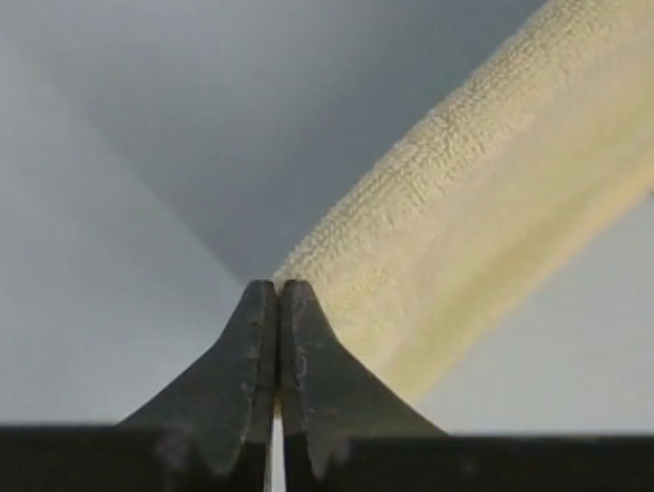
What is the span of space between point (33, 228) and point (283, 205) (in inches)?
4.61

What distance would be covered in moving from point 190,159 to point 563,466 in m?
0.320

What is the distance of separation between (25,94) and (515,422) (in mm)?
272

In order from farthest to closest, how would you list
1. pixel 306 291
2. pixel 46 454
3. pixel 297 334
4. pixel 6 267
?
pixel 6 267, pixel 306 291, pixel 297 334, pixel 46 454

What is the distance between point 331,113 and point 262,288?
0.220m

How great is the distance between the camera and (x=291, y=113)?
0.342 m

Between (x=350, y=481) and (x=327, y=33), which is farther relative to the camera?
(x=327, y=33)

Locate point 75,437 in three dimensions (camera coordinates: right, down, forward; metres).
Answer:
(-0.011, 0.008, 0.031)

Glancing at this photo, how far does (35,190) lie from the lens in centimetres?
33.2

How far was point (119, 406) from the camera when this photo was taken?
0.333 m

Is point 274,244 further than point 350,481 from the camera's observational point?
Yes

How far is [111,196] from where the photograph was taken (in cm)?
33.5

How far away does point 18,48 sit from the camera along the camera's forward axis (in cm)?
33.1

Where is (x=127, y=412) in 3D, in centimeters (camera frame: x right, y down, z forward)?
(-9.3, 7.6, 33.4)

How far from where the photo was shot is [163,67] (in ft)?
1.106

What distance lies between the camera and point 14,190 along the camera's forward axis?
0.331 m

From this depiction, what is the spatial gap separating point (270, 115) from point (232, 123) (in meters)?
0.018

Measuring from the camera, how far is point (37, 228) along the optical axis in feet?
1.088

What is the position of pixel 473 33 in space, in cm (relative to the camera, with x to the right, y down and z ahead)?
(6.9, -10.2, 34.8)

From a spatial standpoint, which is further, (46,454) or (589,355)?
(589,355)

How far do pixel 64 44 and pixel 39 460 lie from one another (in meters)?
0.339

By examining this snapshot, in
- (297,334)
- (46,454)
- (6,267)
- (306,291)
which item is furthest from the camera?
(6,267)

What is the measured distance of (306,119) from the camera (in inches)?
13.47
